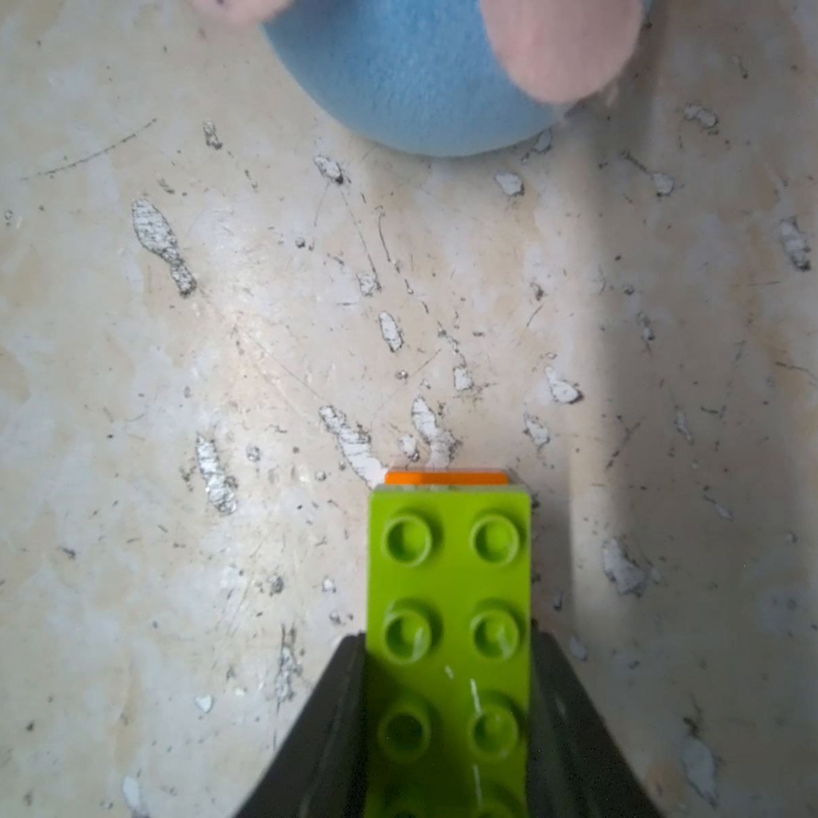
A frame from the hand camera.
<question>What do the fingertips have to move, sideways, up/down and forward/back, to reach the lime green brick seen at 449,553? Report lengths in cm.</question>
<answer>right by 0, up by 3, back by 0</answer>
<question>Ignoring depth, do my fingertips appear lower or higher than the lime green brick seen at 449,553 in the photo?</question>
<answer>lower</answer>
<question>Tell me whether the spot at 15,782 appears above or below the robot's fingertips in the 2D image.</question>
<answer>below</answer>
